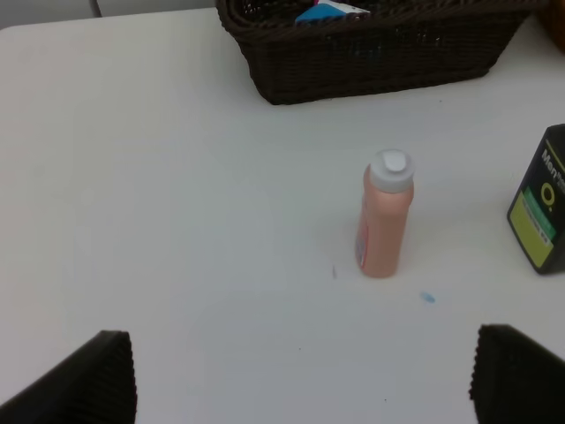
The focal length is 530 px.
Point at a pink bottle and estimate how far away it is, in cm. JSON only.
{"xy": [389, 176], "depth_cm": 34.2}
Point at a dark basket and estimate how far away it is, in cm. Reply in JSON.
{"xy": [410, 43], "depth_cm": 51.7}
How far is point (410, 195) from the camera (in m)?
0.35
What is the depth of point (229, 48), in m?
0.63
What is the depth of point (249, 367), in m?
0.38
